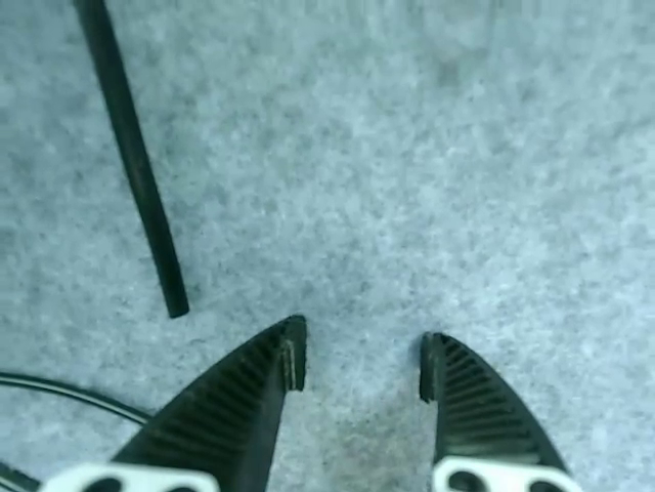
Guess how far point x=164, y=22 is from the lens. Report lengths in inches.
5.0 inches
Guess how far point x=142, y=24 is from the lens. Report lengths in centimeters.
12.6 centimeters
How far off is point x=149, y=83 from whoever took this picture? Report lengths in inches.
5.2 inches
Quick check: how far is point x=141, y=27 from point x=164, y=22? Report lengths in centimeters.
0.6 centimeters
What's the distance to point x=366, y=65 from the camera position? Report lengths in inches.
4.9 inches
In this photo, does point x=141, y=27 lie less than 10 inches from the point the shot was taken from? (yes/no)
Yes
